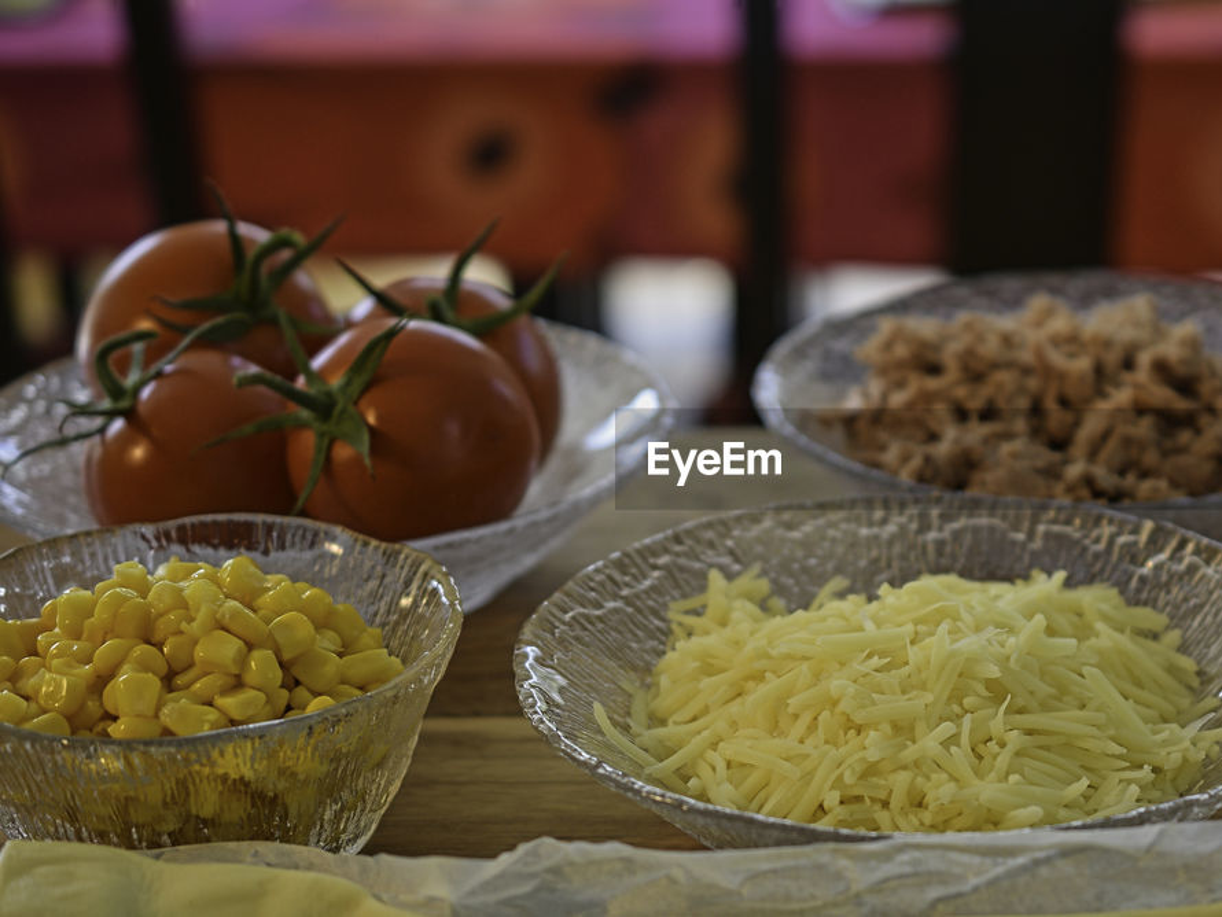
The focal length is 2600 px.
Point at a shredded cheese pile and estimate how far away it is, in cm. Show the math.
Pixel: (921, 703)
Opposite edges: (595, 709), (1217, 703)
Apparent size = √((1217 − 595)² + (709 − 703)²) = 622 px
Actual size ≈ 14.1 cm
Depth = focal length × actual size ÷ apparent size = 2600 × 14.1 ÷ 622 = 58.9 cm
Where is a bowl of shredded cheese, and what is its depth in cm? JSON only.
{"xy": [930, 671], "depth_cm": 58.4}
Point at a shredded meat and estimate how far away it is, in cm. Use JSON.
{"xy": [1079, 408], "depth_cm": 72.6}
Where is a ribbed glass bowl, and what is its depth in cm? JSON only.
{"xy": [908, 545], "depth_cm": 67.5}
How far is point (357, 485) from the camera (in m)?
0.654
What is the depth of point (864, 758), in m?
0.567
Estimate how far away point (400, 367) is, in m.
0.662
